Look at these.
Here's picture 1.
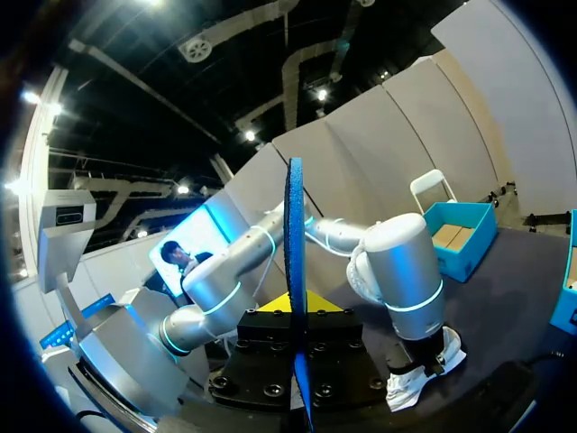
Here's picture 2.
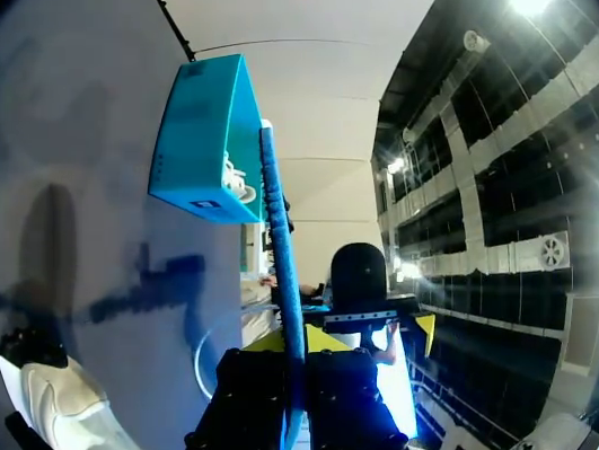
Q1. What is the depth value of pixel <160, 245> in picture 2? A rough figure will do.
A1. About 0.4 m from the camera.

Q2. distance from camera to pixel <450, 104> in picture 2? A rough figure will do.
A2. 4.3 m from the camera.

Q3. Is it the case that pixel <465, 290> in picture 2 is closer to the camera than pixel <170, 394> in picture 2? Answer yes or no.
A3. no

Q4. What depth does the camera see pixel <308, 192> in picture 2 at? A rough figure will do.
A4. Pixel <308, 192> in picture 2 sits about 2.7 m away.

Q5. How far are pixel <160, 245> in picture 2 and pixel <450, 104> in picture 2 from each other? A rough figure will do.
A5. Approximately 6.2 m.

